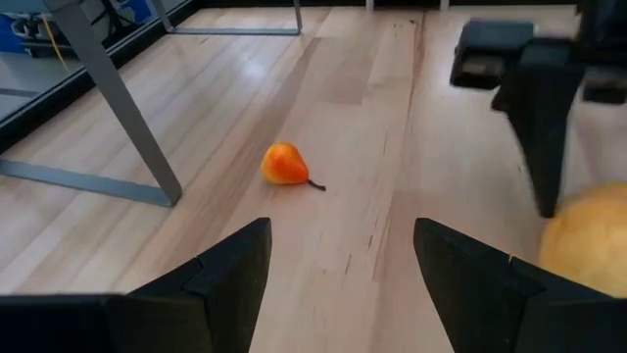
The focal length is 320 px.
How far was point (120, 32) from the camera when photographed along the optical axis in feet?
8.476

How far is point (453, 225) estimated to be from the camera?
20.9 centimetres

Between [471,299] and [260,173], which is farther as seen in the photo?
[260,173]

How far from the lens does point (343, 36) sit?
42.4cm

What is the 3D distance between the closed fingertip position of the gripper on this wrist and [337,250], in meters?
0.099

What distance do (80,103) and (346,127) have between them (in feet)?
1.057

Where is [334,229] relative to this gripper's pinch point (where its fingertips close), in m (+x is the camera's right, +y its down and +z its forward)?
(0.002, 0.015, 0.106)

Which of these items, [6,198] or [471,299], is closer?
[471,299]

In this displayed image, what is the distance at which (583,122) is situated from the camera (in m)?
0.264

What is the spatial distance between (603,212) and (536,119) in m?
0.054

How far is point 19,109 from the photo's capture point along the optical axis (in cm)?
33.9

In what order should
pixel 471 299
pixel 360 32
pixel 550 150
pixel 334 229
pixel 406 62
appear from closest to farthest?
pixel 471 299, pixel 550 150, pixel 334 229, pixel 406 62, pixel 360 32

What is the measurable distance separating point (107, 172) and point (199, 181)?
93mm

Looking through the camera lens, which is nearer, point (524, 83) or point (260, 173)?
point (524, 83)

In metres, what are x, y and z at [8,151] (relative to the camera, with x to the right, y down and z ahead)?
(-0.314, -0.029, 0.321)

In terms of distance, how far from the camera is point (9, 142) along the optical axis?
1.057 feet

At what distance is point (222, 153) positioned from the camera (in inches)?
11.18

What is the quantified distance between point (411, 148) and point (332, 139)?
0.223 ft

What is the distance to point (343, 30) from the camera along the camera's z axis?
1.442 feet

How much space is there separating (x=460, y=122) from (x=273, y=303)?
21.8 cm

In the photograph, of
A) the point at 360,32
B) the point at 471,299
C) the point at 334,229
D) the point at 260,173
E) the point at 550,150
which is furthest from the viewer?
the point at 360,32

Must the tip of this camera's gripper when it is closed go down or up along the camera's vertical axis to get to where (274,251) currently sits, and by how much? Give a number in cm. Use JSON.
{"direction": "down", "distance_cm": 2.8}

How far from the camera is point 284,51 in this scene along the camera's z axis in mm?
412

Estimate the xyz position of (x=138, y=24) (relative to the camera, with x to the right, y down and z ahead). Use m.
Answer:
(-1.566, -1.372, 2.770)

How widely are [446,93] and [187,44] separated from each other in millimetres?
370

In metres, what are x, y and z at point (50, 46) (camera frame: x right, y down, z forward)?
(-2.212, -1.108, 2.614)

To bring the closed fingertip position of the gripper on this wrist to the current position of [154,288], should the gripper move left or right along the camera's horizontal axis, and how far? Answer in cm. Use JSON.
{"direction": "left", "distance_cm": 4.1}
